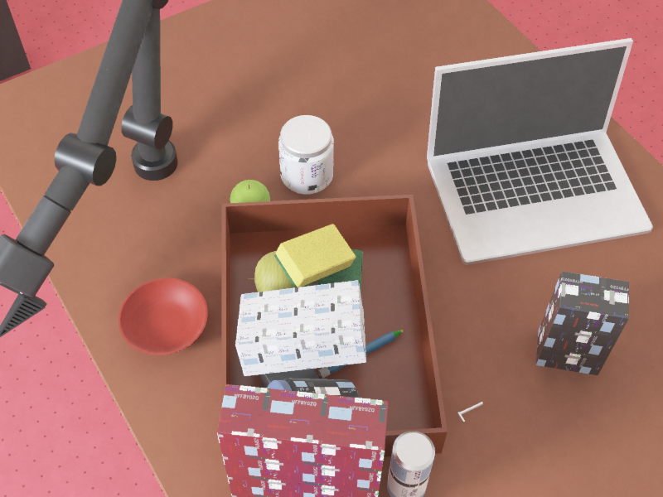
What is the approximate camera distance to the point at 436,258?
148.1cm

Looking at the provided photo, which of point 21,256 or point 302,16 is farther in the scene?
point 302,16

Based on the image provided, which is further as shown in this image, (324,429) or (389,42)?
(389,42)

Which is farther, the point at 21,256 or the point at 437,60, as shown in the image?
the point at 437,60

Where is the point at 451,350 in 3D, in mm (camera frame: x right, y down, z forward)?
(179, 153, 1388)

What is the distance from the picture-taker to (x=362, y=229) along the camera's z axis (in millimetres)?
1509

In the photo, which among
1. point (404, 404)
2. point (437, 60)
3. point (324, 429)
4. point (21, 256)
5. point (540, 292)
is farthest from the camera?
point (437, 60)

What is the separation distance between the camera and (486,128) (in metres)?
1.551

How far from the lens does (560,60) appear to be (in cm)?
146.9

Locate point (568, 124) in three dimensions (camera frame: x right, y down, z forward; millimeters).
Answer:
(405, -212, 1585)

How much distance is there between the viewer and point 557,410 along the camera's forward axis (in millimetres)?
1335

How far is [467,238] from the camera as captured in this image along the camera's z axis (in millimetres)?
1489

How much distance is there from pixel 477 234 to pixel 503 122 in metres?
0.201

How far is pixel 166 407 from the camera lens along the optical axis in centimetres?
133.3

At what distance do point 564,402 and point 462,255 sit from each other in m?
0.279

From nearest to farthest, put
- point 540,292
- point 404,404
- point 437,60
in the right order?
point 404,404 → point 540,292 → point 437,60

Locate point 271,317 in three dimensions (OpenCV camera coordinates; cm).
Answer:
(-8.3, 9.6, 128.0)

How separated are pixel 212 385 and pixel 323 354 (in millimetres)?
198

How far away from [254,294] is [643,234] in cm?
65.0

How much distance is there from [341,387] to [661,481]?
1.519ft

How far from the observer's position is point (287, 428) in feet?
3.339

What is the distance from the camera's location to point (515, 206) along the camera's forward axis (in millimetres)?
1526

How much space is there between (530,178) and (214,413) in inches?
25.89
